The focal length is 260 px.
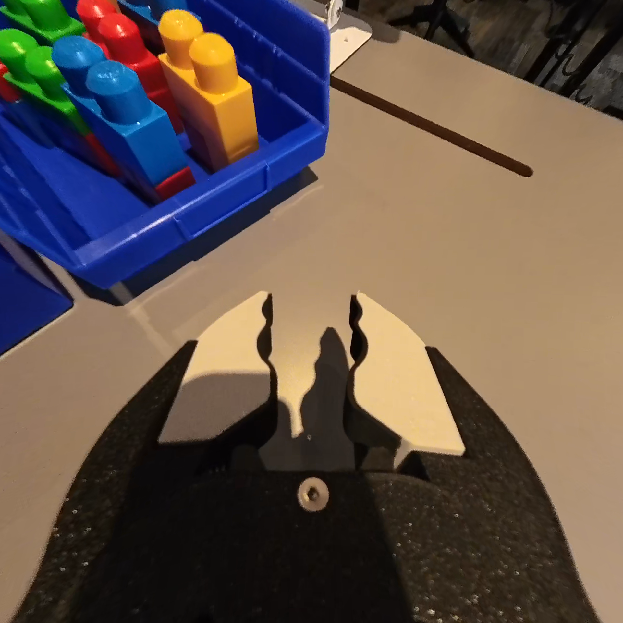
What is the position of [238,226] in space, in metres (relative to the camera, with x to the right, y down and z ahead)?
(-0.064, -0.074, 0.228)

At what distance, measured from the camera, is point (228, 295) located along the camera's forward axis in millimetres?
204

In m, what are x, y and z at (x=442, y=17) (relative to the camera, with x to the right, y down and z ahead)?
(0.826, -1.854, 1.649)

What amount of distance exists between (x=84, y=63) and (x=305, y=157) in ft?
0.456

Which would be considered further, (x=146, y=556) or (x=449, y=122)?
(x=449, y=122)

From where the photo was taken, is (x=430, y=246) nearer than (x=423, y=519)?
No

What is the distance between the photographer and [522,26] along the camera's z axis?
6.722 feet

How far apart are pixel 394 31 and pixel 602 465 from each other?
53.6 cm

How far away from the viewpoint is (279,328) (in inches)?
7.77

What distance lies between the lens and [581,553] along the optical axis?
0.159m

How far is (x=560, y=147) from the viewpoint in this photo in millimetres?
299

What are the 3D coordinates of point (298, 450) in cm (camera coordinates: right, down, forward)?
(-0.9, 9.0, 16.8)

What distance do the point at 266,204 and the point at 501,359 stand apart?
0.233 m

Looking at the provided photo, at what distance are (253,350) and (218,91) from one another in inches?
7.06

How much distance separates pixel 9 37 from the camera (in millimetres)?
173

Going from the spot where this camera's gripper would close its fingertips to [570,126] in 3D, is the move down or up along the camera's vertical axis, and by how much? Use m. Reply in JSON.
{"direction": "up", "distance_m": 0.212}

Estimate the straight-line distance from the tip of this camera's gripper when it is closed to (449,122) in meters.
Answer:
0.306

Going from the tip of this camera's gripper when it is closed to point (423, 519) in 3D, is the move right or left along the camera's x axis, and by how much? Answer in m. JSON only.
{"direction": "right", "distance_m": 0.020}

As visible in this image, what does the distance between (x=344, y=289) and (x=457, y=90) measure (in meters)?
0.320

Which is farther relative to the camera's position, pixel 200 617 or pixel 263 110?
pixel 263 110

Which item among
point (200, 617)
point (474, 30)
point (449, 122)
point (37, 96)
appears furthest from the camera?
point (474, 30)

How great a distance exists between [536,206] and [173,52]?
0.334 metres

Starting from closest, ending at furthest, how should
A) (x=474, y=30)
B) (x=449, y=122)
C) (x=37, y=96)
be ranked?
1. (x=37, y=96)
2. (x=449, y=122)
3. (x=474, y=30)

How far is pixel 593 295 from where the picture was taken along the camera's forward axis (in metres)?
0.229

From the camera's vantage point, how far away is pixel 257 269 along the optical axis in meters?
0.215

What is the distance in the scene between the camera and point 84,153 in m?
0.227

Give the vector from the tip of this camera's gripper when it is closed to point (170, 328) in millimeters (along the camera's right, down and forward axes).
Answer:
(-103, 23, 48)
